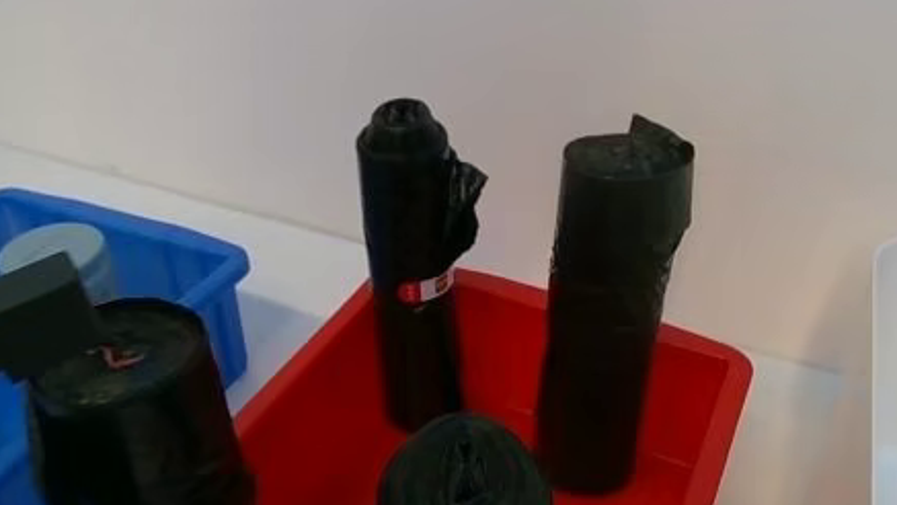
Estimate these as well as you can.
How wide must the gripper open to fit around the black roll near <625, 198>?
Roughly 4.4 cm
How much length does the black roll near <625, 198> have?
Roughly 16.3 cm
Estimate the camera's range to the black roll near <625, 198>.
Roughly 27.8 cm
